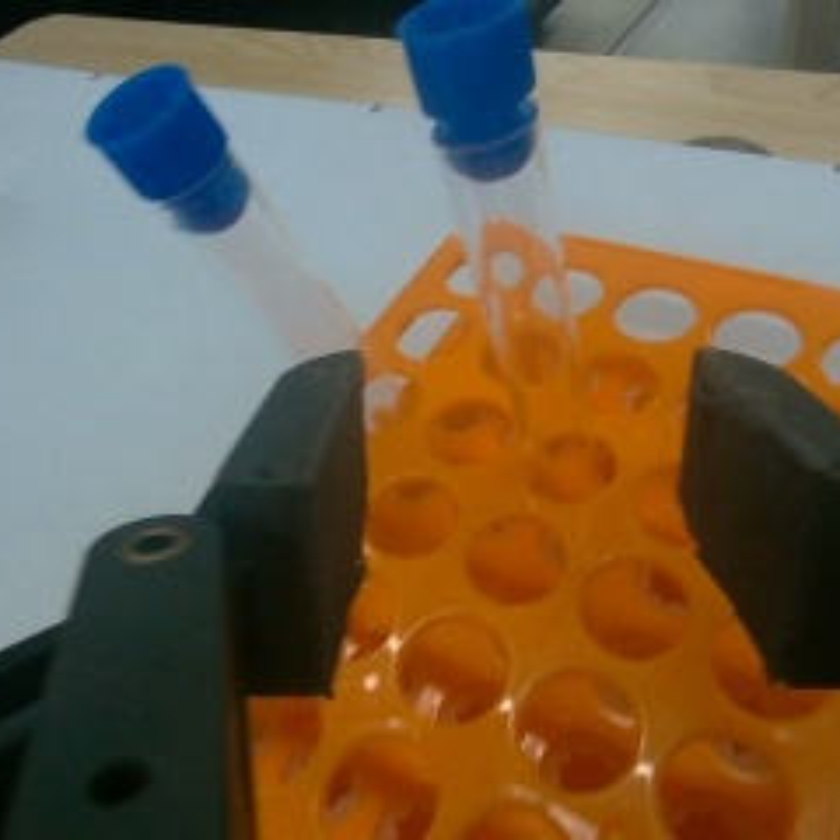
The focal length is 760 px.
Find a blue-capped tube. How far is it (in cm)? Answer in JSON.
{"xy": [155, 131], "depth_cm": 9.9}
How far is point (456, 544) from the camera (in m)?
0.14
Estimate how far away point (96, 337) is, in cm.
27.9
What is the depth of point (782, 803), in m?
0.10
